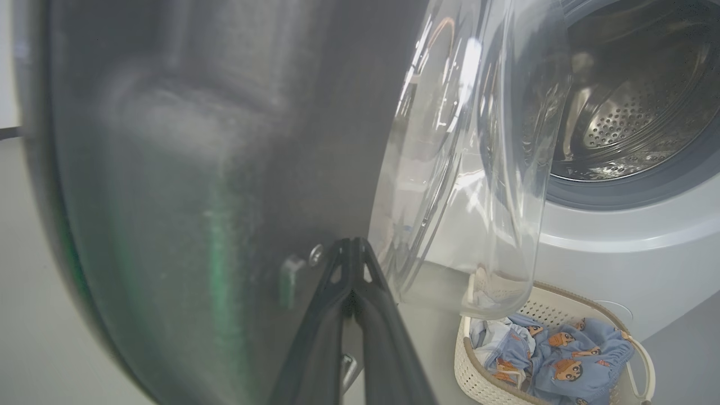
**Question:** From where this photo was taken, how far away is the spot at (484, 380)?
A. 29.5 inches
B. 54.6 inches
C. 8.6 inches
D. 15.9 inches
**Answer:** D. 15.9 inches

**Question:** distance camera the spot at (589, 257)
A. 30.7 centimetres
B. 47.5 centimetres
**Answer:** B. 47.5 centimetres

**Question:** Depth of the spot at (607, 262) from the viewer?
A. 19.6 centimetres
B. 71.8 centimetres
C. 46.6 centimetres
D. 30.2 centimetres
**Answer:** C. 46.6 centimetres

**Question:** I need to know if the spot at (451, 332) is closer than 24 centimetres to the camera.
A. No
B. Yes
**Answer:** A. No

